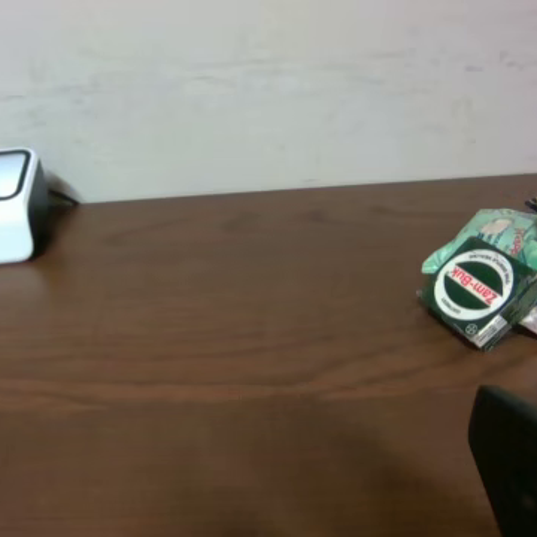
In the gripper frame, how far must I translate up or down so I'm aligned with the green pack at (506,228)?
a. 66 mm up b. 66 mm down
b

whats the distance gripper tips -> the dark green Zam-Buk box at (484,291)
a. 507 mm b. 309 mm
b

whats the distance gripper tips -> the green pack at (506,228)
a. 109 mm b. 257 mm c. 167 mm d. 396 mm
d

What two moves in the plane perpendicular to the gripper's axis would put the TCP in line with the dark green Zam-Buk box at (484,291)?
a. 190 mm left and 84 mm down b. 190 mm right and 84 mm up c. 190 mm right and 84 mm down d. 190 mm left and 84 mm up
c

